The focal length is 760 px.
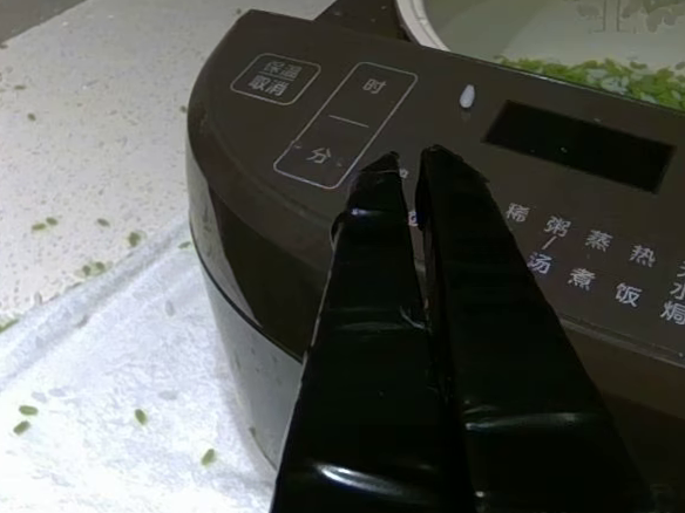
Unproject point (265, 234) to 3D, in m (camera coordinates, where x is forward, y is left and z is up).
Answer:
(0.184, 0.019, 0.005)

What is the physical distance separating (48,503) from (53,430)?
0.036 m

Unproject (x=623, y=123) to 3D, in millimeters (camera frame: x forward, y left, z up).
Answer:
(187, -71, 33)

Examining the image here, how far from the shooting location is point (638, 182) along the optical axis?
0.576ft

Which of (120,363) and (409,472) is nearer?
(409,472)

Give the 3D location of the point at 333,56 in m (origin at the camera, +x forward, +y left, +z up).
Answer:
(0.215, 0.003, 0.057)

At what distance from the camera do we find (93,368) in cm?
38.1

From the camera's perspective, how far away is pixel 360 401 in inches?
3.37

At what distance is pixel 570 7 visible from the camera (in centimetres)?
39.5

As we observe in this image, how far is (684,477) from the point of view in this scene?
0.154 metres

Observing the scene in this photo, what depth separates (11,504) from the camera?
0.334 meters

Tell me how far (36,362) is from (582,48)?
12.86 inches

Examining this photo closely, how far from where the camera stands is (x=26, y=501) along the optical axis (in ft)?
1.098

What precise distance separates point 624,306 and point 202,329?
0.272 metres

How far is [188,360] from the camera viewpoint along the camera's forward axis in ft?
1.251

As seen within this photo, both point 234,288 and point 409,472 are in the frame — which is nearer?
point 409,472

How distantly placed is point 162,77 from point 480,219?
496 millimetres

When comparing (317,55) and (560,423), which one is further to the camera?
(317,55)

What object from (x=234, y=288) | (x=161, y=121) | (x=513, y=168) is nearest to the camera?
(x=513, y=168)

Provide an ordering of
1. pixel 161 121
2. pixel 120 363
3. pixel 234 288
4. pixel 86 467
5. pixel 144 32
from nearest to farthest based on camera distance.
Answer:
1. pixel 234 288
2. pixel 86 467
3. pixel 120 363
4. pixel 161 121
5. pixel 144 32

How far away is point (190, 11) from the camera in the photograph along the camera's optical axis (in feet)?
2.090

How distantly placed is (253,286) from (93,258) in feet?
0.892

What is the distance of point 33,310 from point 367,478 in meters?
0.375
